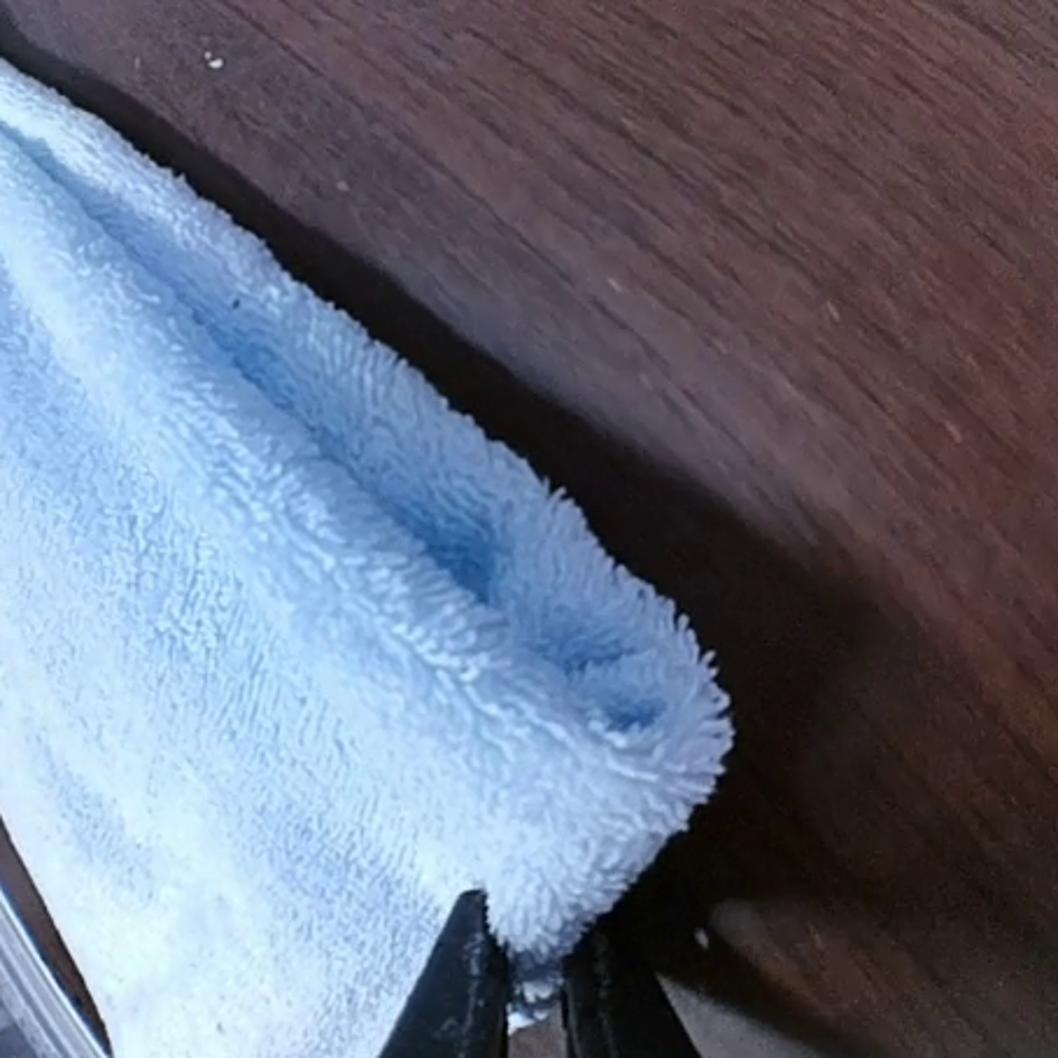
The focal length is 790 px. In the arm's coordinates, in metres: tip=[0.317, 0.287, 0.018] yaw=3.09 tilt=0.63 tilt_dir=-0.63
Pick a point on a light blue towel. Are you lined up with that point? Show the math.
Light blue towel: at (292, 669)
Where the gripper would land if it went straight down: (558, 904)
Offset right in the picture ≈ -0.032 m
Offset up in the picture ≈ 0.032 m
Picture right, in the arm's axes = (cos(yaw), sin(yaw)) = (cos(3.09), sin(3.09)) = (-0.999, 0.052)
Picture up, in the arm's axes = (-sin(yaw), cos(yaw)) = (-0.052, -0.999)
Move = offset right × picture right + offset up × picture up = -0.032 × (-0.999, 0.052) + 0.032 × (-0.052, -0.999) = (0.030, -0.034) m
Goal = tip + move = (0.317, 0.287) + (0.030, -0.034) = (0.347, 0.253) m
Length of the move = √(0.030² + (-0.034)²) = 0.045 m
Lined up (within 0.02 m)? 0.045 ≥ 0.02, so no
